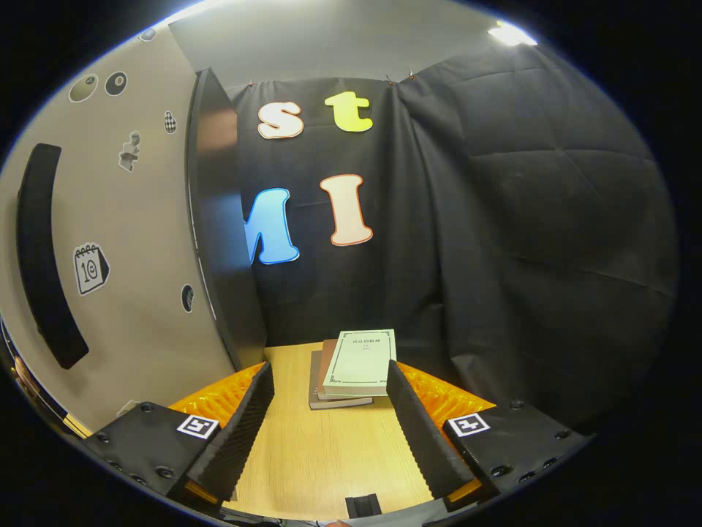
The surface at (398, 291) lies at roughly 34.1 inches from the camera.
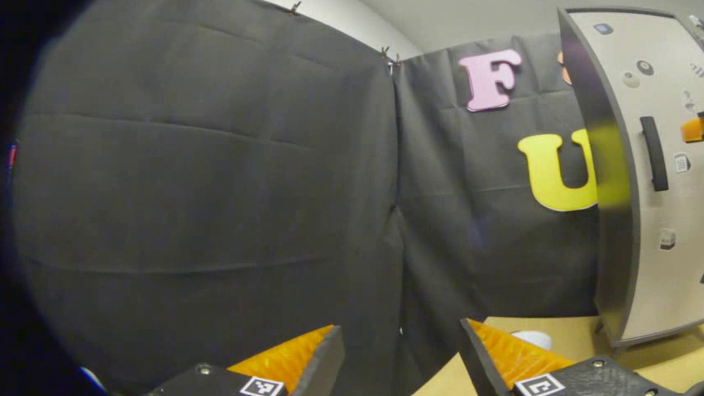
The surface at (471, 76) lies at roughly 39.9 inches from the camera.
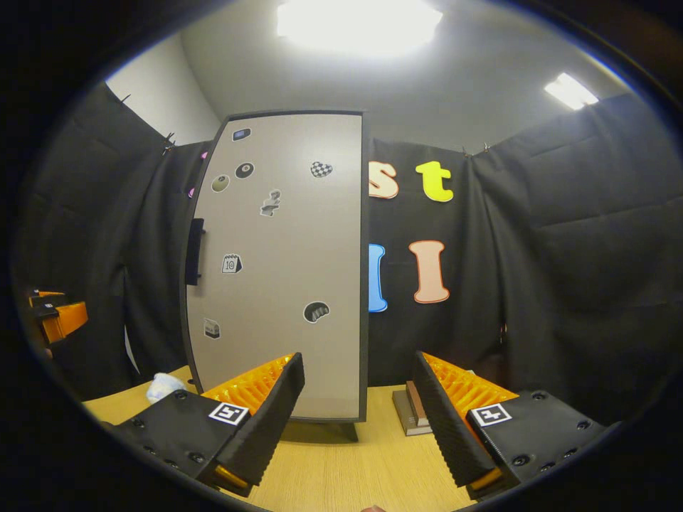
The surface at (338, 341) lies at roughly 15.2 inches from the camera.
